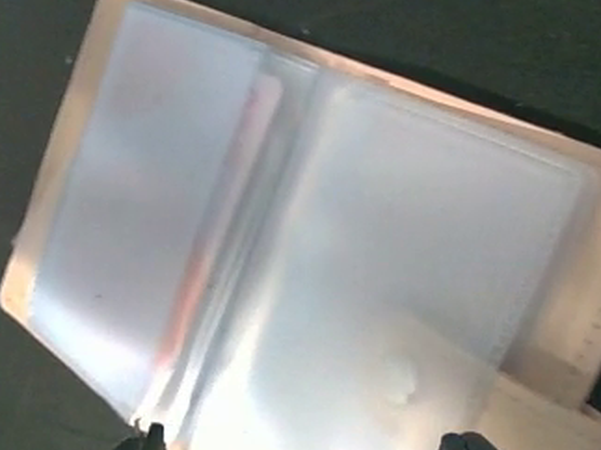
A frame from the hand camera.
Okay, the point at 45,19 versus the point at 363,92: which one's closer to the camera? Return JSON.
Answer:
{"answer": "point at 363,92"}
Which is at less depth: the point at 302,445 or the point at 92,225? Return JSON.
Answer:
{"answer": "point at 302,445"}
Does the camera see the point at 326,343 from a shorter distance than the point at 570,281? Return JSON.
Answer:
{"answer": false}
